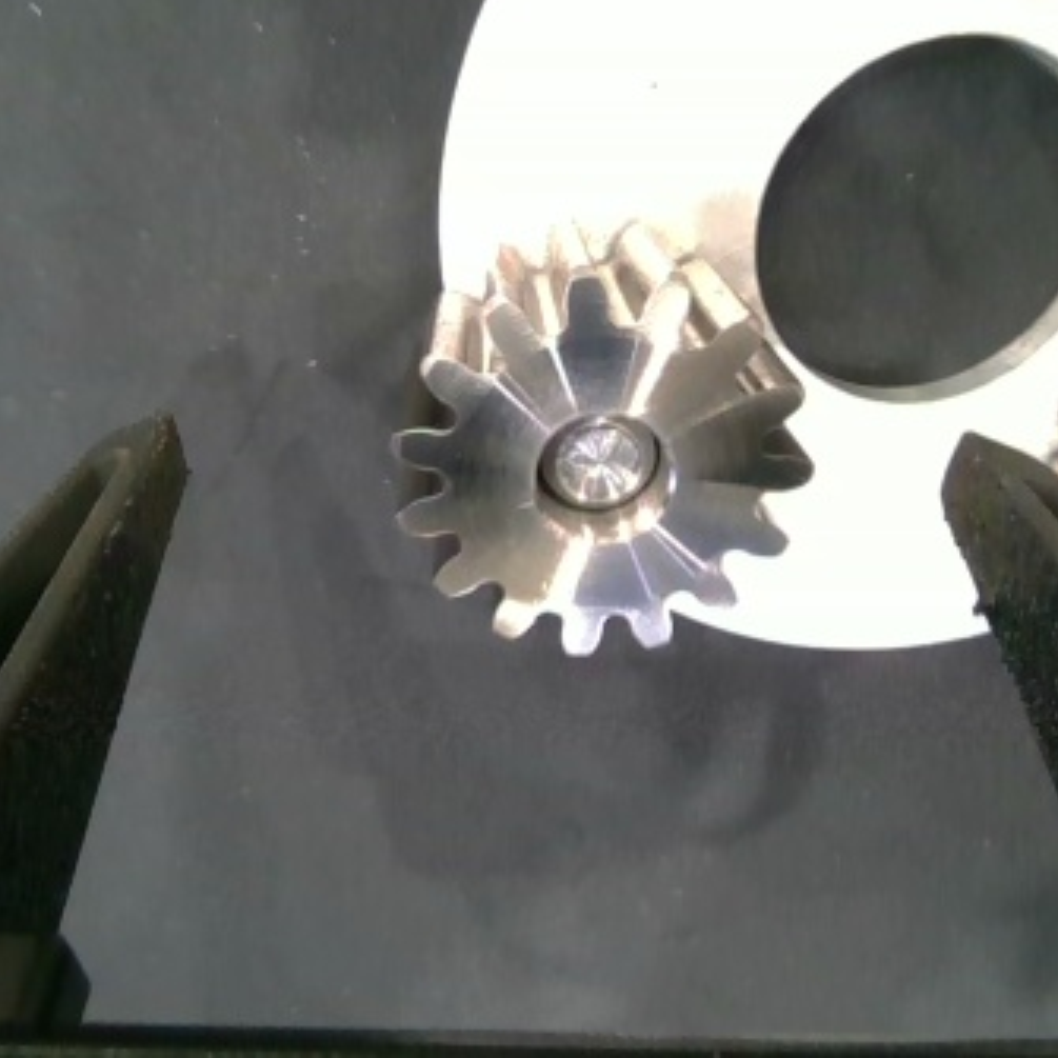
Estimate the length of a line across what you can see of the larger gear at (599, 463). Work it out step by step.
True span ≈ 4.5 cm
Edges: (551, 610), (669, 256)
Span in the image = √((669 - 551)² + (610 - 256)²) = 373 px
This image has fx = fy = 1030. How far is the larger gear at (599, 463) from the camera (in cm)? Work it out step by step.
Depth = focal length · true span / span in the image = 1030 · 4.5 / 373 = 12.4 cm
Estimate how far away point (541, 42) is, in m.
0.135
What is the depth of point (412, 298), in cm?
15.4
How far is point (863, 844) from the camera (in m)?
0.203
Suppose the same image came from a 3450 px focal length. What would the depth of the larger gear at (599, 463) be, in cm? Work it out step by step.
Depth = focal length · true span / span in the image = 3450 · 4.5 / 373 = 41.6 cm
